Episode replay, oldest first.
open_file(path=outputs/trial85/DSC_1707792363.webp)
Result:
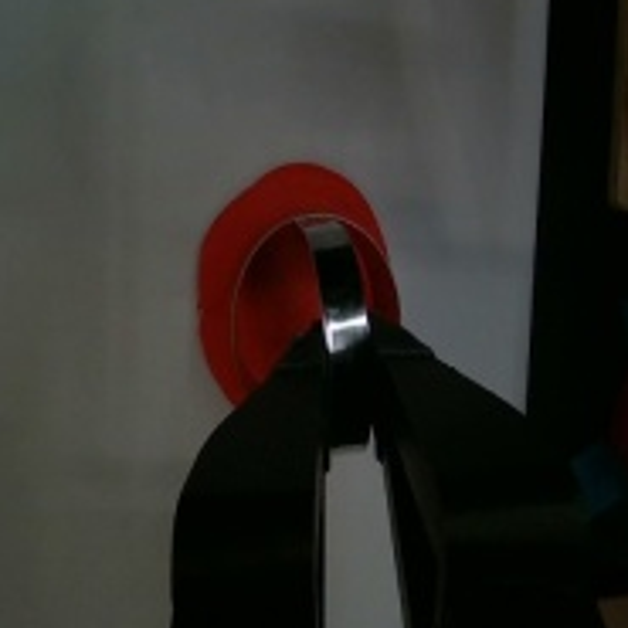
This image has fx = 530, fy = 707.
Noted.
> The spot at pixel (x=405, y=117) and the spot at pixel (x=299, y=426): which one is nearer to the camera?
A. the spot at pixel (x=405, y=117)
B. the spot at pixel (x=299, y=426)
B
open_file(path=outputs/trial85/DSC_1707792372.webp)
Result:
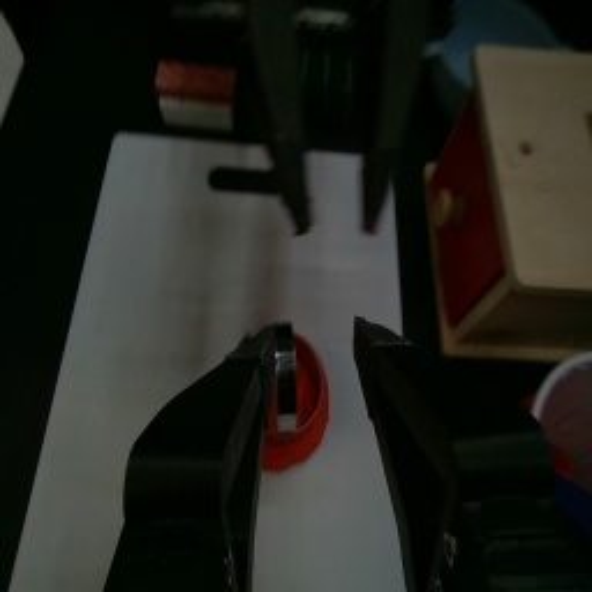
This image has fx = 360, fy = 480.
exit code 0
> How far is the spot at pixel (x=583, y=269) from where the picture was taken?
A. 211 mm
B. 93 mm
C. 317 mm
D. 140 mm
A
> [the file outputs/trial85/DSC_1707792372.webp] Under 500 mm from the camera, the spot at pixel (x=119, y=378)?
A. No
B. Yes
B
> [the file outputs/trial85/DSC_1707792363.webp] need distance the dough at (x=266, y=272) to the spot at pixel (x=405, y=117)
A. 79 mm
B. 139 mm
A
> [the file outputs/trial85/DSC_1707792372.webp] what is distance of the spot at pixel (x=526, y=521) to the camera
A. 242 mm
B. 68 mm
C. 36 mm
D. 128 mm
B
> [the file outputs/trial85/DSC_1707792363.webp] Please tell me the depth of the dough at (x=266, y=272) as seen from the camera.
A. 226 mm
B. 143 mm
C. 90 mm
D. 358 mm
A
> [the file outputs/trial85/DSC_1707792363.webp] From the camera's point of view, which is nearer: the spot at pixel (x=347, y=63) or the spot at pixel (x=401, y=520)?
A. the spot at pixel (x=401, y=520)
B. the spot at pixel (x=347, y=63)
A
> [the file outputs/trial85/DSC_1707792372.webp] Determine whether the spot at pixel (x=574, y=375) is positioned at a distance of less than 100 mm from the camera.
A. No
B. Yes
A
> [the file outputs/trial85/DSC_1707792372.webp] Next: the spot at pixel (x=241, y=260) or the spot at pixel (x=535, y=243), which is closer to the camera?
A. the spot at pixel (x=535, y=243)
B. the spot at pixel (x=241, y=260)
A
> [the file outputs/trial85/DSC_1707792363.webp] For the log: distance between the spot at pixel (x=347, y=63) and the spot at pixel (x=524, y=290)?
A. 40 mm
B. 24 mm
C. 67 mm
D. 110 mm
D
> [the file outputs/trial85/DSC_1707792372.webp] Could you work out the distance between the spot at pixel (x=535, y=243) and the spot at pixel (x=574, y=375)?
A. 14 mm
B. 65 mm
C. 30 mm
B
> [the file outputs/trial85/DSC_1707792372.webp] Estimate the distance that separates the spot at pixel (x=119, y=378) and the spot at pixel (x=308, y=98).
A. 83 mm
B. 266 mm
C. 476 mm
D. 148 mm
B
